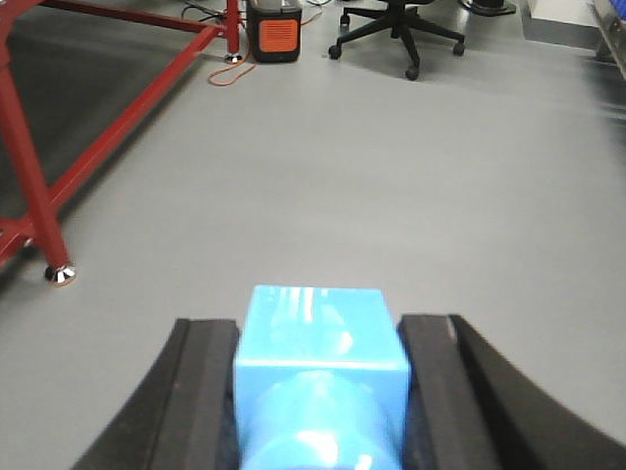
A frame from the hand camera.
Give me the direct distance from the blue block seen at 316,333 to the spot at pixel 529,111. Roughly is fine. roughly 2.5 m
Work out how far the blue block seen at 316,333 is from the camera's viewpoint. Roughly is fine. roughly 0.1 m
Guess how far the spot at pixel 200,42 is from the lens. Roughly is fine. roughly 2.3 m
The spot at pixel 180,136 vs the spot at pixel 263,443: is the first one nearer the camera? (yes/no) no
Roughly how much farther back than the spot at pixel 504,132 is the spot at pixel 335,40? Roughly is fine. roughly 0.5 m
